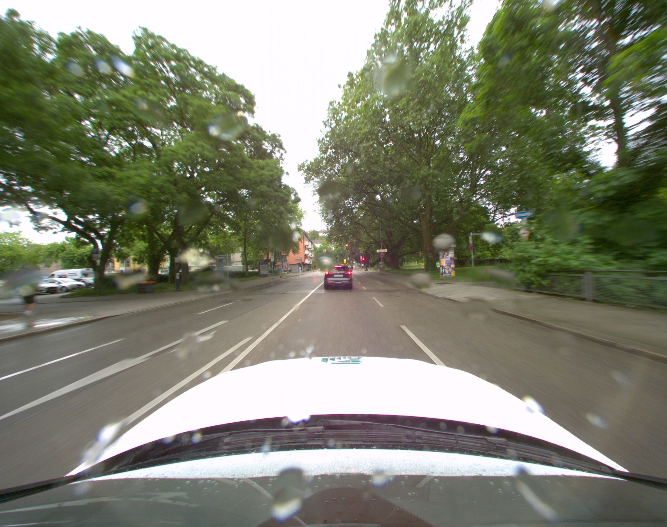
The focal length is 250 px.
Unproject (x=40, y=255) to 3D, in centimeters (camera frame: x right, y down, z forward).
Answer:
(-7256, -161, 6085)

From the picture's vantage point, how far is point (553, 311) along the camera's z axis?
6.78 metres

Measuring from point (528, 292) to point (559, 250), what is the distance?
229 centimetres

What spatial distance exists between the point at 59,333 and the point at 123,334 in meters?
2.28

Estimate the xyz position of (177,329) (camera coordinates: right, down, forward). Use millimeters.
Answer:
(-4234, 1760, 6597)

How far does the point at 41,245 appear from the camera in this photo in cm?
6289

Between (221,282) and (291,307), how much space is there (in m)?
18.5

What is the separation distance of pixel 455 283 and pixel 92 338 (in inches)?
704

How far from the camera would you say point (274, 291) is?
1648 centimetres

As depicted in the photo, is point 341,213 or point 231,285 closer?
point 231,285

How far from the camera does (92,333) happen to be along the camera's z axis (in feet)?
21.7

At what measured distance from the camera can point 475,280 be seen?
718 inches

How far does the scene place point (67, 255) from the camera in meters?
54.6

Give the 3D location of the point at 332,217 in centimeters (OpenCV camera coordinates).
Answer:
(-74, -607, 3447)

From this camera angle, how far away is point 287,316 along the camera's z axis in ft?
24.7

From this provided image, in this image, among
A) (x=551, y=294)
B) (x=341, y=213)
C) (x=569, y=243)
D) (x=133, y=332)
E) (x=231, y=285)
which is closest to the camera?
(x=133, y=332)

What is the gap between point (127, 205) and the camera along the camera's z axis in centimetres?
1156

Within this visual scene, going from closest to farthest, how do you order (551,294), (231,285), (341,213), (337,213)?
(551,294)
(231,285)
(341,213)
(337,213)

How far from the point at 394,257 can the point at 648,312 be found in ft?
134

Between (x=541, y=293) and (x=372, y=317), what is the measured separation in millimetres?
7408

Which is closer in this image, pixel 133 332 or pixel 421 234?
pixel 133 332

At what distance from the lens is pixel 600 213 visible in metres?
9.22

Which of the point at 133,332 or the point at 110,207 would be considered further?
the point at 110,207
